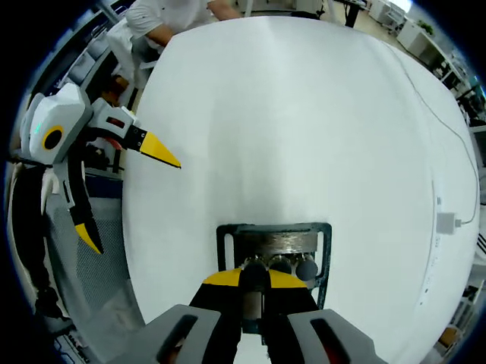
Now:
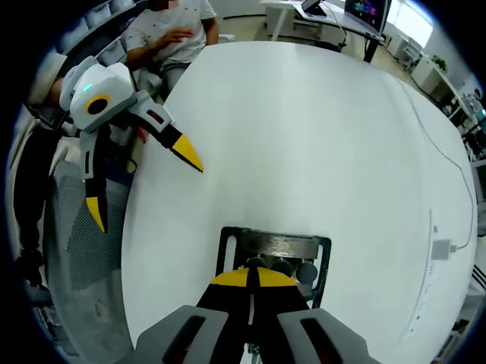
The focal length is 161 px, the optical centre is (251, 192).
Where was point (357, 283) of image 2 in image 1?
[362, 265]
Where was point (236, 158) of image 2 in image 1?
[219, 150]
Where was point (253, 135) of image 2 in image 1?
[234, 122]
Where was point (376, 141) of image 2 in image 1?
[370, 112]
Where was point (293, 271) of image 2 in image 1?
[293, 267]
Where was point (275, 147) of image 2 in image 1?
[259, 132]
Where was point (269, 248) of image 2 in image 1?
[265, 246]
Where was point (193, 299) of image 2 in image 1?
hidden
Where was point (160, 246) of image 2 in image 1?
[160, 253]
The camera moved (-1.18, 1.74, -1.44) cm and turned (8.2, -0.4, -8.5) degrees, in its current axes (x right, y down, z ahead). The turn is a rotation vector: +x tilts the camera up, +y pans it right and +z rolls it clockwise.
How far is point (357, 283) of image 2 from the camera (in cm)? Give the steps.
Same point in image 1: (362, 265)
Lens distortion: too large to triangulate
Estimated depth ≈ 16.1 cm
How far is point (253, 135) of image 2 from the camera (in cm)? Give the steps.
Same point in image 1: (234, 122)
Lens distortion: too large to triangulate
Estimated depth ≈ 22.5 cm
